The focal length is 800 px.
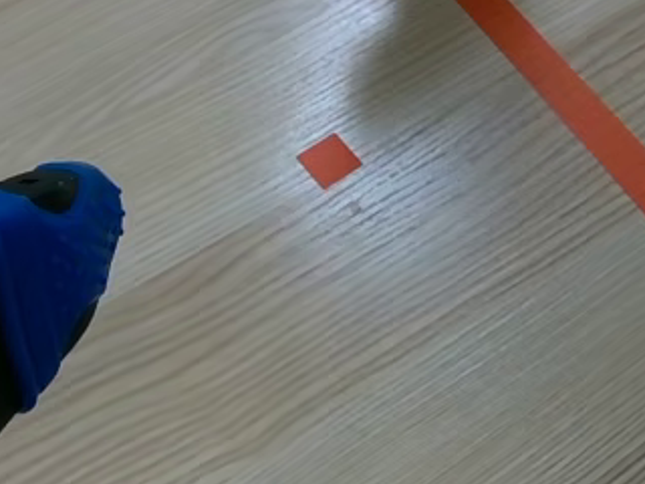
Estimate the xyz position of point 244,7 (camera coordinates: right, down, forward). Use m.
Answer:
(-0.036, -0.110, 0.364)

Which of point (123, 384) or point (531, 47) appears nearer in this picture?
point (123, 384)

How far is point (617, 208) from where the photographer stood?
31.7cm

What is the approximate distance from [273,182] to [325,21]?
3.27 inches

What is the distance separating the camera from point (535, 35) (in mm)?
346

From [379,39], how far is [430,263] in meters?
0.107

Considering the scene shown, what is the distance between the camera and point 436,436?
29.5cm

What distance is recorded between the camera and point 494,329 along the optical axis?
0.306 metres

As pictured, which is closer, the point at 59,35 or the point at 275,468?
the point at 275,468

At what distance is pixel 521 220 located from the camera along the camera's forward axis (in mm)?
319

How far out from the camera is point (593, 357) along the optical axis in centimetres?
30.0

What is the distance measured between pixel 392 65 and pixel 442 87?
0.081 ft

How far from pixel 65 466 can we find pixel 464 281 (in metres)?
0.165

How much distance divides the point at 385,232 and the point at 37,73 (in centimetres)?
17.8

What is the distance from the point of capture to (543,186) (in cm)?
32.3

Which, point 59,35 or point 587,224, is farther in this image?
point 59,35

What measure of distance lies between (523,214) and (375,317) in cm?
7.3

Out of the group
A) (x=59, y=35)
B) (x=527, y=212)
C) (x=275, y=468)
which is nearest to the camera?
(x=275, y=468)

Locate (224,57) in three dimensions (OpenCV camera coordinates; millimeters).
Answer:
(-44, -84, 355)

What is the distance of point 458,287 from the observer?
0.313 meters

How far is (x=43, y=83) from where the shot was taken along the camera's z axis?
14.12 inches

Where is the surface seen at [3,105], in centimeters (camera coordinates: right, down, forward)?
(-14.5, -6.2, 35.6)

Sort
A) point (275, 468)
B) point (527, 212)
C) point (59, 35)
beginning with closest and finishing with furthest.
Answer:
point (275, 468), point (527, 212), point (59, 35)
